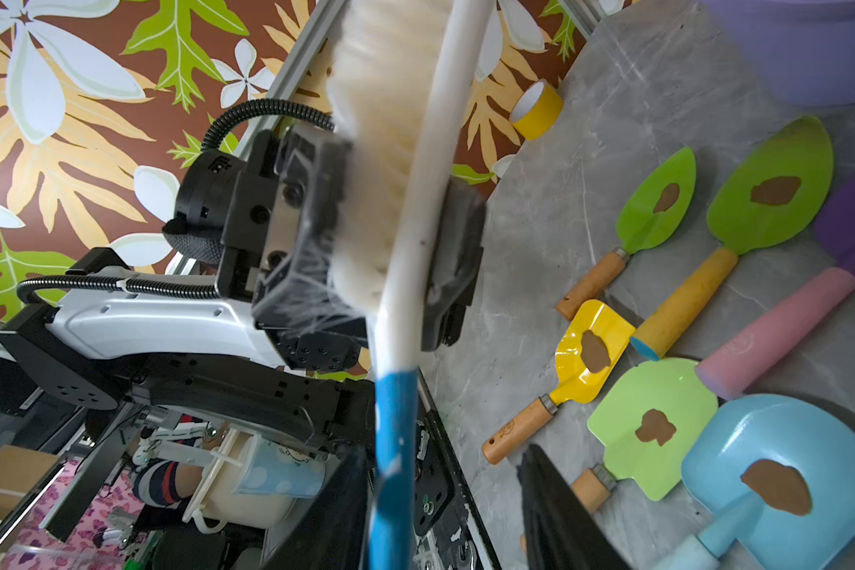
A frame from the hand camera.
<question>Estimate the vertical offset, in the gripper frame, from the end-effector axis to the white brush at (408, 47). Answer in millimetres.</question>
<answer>97 up</answer>
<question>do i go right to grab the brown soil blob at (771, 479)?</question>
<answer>Yes</answer>
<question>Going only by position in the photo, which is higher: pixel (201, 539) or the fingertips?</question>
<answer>The fingertips</answer>
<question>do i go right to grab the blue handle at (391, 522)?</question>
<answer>No</answer>
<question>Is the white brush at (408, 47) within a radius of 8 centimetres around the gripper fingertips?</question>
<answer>No</answer>
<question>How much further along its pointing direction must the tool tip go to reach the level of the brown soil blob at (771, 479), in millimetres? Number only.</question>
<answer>64</answer>
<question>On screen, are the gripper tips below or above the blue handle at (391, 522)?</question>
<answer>Above</answer>
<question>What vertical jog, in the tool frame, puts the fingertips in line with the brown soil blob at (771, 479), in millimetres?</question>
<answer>102 down</answer>
